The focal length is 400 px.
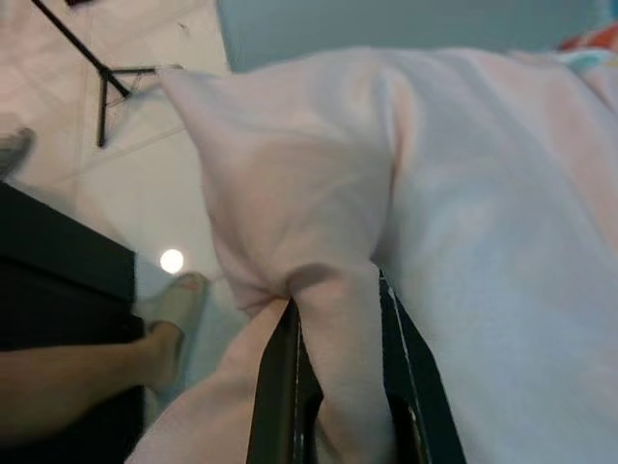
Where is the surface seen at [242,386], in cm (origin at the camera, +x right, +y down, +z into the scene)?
(-1.6, 3.7, 9.3)

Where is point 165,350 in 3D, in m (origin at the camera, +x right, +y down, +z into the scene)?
(-0.269, 0.222, 0.729)

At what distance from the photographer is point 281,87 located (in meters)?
0.143

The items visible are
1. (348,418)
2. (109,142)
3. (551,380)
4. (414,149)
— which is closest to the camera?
(348,418)

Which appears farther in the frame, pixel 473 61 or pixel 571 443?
pixel 473 61

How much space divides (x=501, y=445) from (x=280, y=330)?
0.051 metres

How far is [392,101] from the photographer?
0.138 meters

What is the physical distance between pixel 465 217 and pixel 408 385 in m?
0.062

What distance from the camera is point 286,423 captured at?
62 mm

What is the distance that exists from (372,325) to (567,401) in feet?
0.177

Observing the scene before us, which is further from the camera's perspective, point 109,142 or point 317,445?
point 109,142

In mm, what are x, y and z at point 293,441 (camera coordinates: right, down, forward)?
(-3, 33, 61)

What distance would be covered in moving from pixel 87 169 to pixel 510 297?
117.9 cm

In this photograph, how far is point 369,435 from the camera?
2.56 inches

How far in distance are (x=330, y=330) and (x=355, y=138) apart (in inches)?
2.64

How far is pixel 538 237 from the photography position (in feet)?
0.377

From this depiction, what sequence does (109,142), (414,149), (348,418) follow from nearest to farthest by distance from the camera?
1. (348,418)
2. (414,149)
3. (109,142)

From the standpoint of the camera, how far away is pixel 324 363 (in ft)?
0.221

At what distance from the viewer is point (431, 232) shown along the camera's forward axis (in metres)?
0.110

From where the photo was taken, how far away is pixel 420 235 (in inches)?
4.29

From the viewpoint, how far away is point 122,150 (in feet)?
3.467

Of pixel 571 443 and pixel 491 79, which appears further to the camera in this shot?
pixel 491 79

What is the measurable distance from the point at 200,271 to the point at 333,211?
828 millimetres
